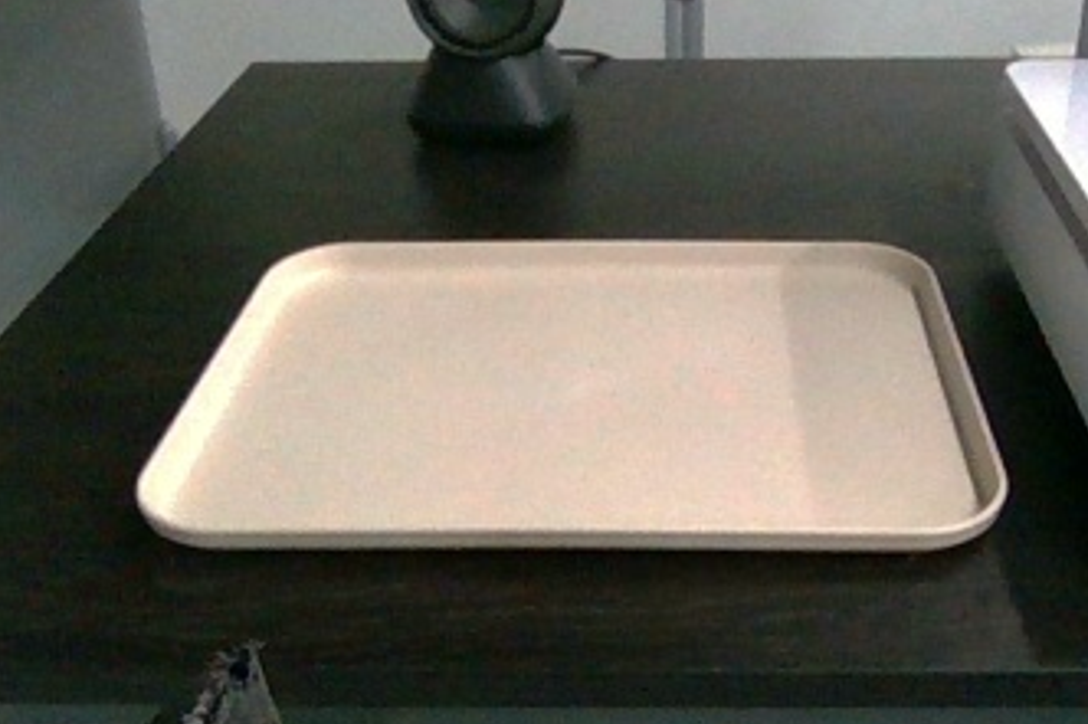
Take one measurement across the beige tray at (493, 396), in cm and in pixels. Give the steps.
True size ≈ 30.1 cm
Edges: (191, 396), (974, 396)
Apparent size = 974 - 191 = 783 px
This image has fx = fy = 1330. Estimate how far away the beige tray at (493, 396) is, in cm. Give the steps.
Distance = focal length · true size / apparent size = 1330 · 30.1 / 783 = 51.1 cm
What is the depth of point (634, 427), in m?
0.51
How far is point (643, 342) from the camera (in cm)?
56.1
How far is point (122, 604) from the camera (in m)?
0.42
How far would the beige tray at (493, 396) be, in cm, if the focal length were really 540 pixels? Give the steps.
Distance = focal length · true size / apparent size = 540 · 30.1 / 783 = 20.8 cm
